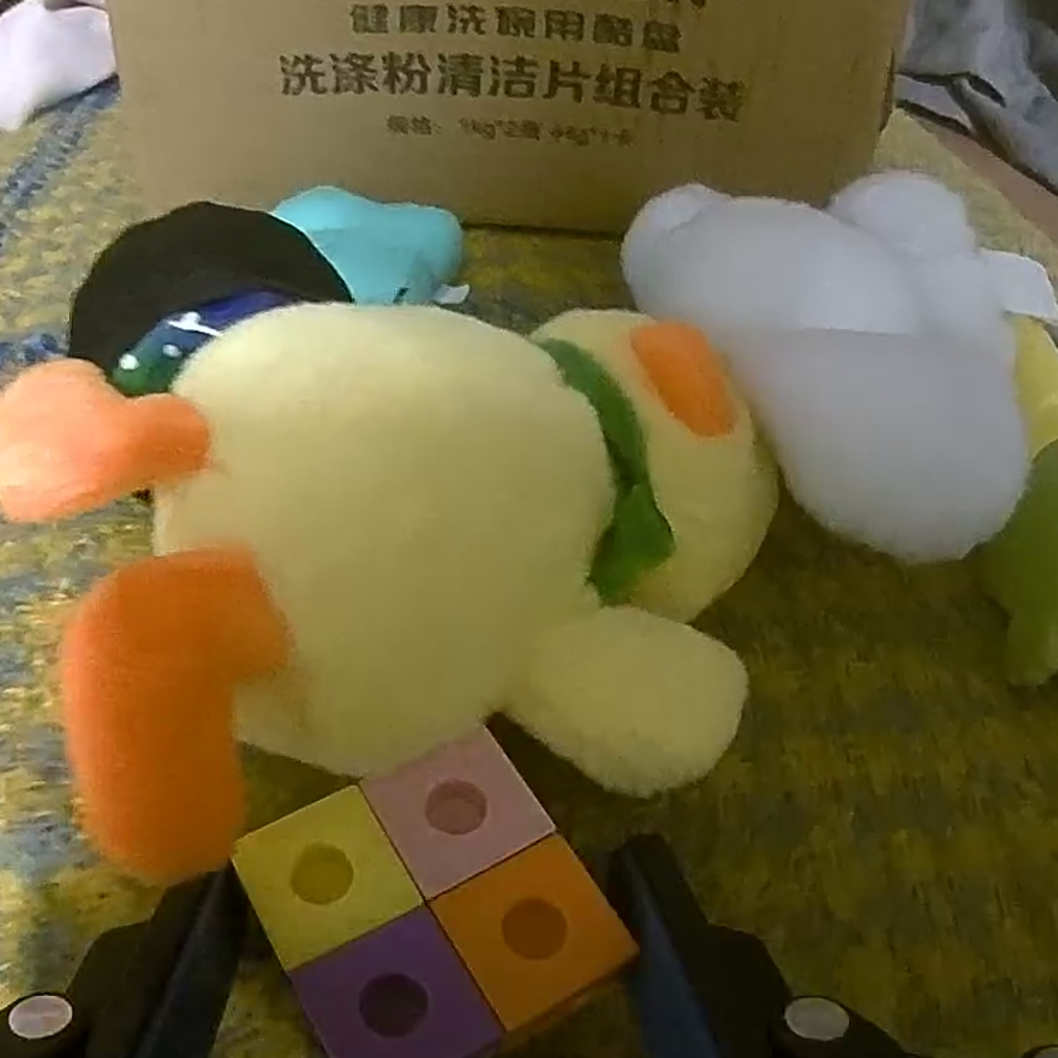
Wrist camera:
In a left-right flipped copy of this picture, which side would the four-coloured cube block seen at [432, 920] be on relative to the white plush toy, left or right?
right
Does nudging the white plush toy on its right side, as the camera sees it, move it farther or closer, relative to the four-coloured cube block seen at [432, 920]?
closer
